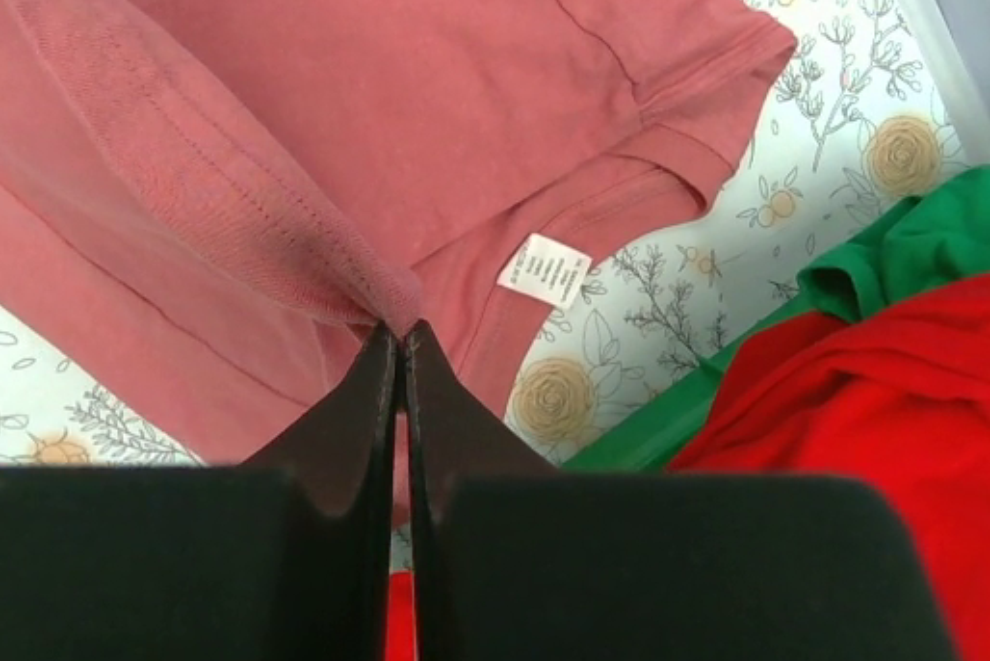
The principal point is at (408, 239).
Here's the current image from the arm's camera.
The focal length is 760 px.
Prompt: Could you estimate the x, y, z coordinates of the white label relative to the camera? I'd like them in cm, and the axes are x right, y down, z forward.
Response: (5.9, 1.3, 32.4)

